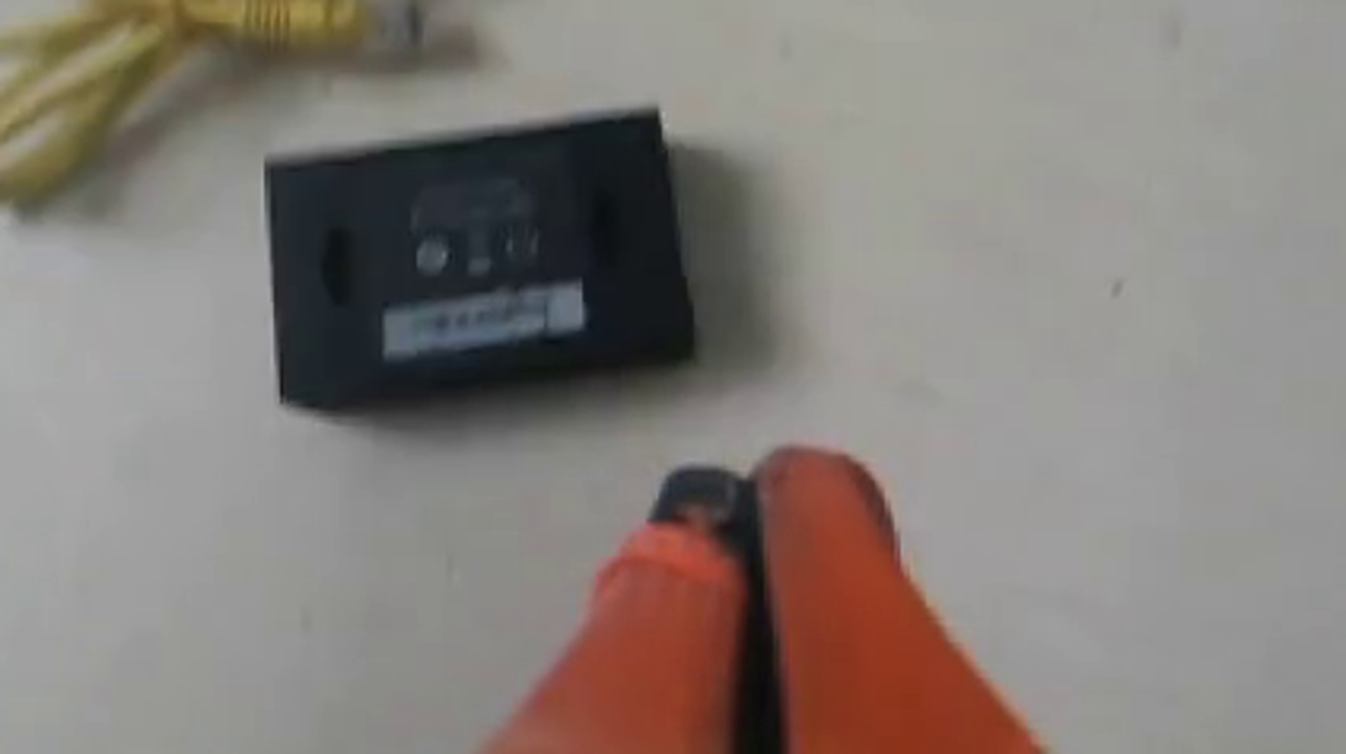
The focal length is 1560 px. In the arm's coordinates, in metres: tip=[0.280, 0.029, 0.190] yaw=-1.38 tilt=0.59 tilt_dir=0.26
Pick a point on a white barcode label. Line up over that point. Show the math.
White barcode label: pixel (529, 313)
Spot straight below the gripper: (789, 551)
Offset right in the picture ~ -0.052 m
Offset up in the picture ~ 0.046 m
Picture right, in the arm's axes = (cos(yaw), sin(yaw)) = (cos(-1.38), sin(-1.38)) = (0.190, -0.982)
Picture up, in the arm's axes = (-sin(yaw), cos(yaw)) = (0.982, 0.190)
Move = offset right * picture right + offset up * picture up = -0.052 * (0.190, -0.982) + 0.046 * (0.982, 0.190) = (0.035, 0.060) m
New position = tip + move = (0.280, 0.029) + (0.035, 0.060) = (0.315, 0.089) m
Distance to move = sqrt(0.035**2 + 0.060**2) = 0.069 m
Lined up before moving (within 0.02 m)? 0.069 >= 0.02, so no
